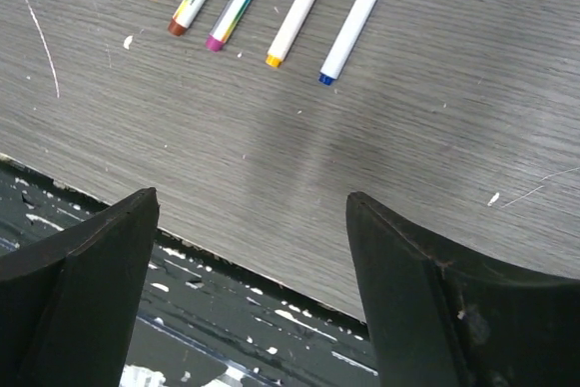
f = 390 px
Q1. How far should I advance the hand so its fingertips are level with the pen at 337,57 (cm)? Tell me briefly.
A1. Looks like 8.9 centimeters.

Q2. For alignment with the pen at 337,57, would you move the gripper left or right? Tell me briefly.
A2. The answer is right.

